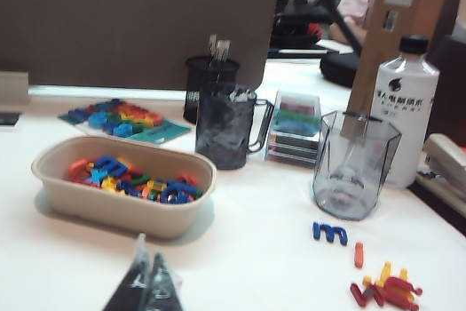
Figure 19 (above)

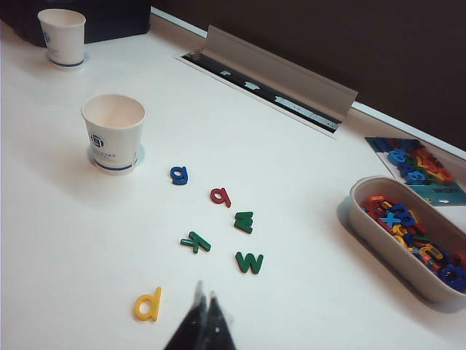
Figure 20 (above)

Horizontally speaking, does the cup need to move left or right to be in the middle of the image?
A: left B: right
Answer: B
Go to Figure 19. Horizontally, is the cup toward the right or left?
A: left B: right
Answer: B
